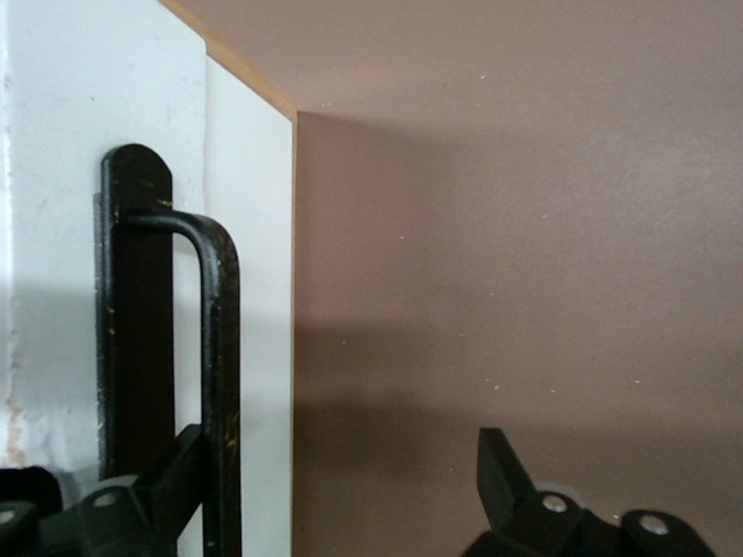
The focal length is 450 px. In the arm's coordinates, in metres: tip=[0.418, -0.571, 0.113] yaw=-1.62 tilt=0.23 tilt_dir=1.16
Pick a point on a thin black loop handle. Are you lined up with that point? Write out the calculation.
Thin black loop handle: pixel (204, 232)
Going straight down, the gripper lands at: (401, 380)
Error right in the picture ~ -0.033 m
Error up in the picture ~ 0.078 m
Picture right, in the arm's axes = (cos(yaw), sin(yaw)) = (cos(-1.62), sin(-1.62)) = (-0.049, -0.999)
Picture up, in the arm's axes = (-sin(yaw), cos(yaw)) = (0.999, -0.049)
Move = error right * picture right + error up * picture up = -0.033 * (-0.049, -0.999) + 0.078 * (0.999, -0.049) = (0.080, 0.029) m
Goal = tip + move = (0.418, -0.571) + (0.080, 0.029) = (0.498, -0.542) m
Length of the move = sqrt(0.080**2 + 0.029**2) = 0.085 m
Lined up (within 0.02 m)? 0.085 >= 0.02, so no
